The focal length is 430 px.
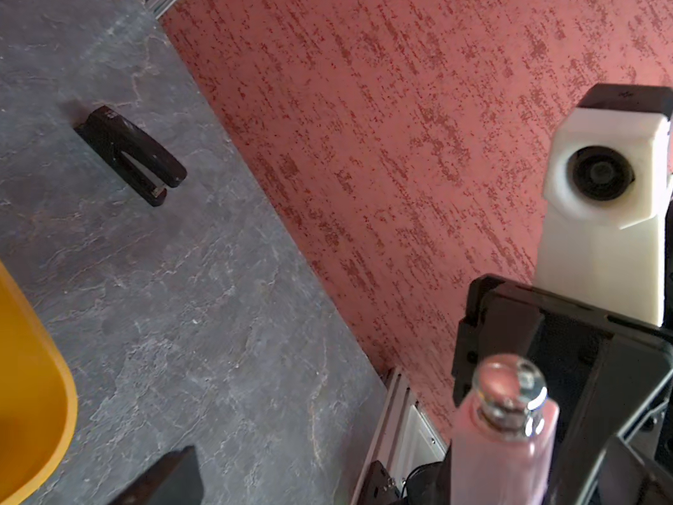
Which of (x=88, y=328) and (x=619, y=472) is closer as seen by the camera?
(x=619, y=472)

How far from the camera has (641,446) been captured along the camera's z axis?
0.130 metres

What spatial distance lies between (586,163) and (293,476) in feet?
1.478

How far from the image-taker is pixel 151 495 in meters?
0.087

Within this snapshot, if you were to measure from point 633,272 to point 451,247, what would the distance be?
1.885 ft

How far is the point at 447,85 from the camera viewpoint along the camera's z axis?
2.149 ft

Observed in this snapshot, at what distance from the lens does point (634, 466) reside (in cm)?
7.8

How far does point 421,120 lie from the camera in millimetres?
682

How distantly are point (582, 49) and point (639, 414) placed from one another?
62.9cm

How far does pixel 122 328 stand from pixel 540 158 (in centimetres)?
59.2

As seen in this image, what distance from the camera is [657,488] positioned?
72 mm

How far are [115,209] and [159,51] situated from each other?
1.039 feet

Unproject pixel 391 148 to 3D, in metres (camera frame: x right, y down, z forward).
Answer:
(0.097, -0.165, 0.709)

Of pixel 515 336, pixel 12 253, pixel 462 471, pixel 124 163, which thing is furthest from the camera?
pixel 124 163

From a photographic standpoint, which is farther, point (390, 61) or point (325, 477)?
point (390, 61)

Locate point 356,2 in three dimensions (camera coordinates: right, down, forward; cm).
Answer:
(3.4, -37.5, 66.8)

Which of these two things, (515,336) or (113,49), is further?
(113,49)

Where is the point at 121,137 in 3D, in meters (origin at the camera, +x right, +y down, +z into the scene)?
(-0.216, -0.113, 0.475)

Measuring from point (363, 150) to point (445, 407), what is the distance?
1.546 feet

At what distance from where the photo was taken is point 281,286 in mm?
644

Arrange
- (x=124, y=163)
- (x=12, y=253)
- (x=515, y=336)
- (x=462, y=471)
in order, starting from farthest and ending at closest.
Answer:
(x=124, y=163), (x=12, y=253), (x=515, y=336), (x=462, y=471)

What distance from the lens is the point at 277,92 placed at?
2.450 feet

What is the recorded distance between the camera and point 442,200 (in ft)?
2.308
